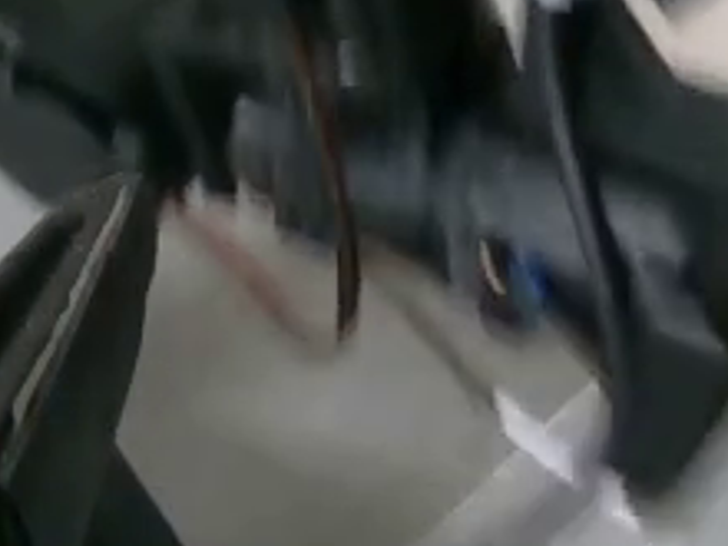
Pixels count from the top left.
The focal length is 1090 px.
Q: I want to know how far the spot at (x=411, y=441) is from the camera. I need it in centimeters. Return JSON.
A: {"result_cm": 104.7}
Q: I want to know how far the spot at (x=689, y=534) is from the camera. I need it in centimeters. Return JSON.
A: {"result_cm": 96.3}
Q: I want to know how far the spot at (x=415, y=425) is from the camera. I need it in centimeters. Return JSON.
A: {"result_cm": 104.2}
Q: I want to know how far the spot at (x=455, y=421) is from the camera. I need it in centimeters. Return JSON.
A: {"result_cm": 106.9}
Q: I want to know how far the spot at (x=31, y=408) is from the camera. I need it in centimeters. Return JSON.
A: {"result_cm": 10.3}
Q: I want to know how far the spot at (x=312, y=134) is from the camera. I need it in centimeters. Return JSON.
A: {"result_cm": 26.2}
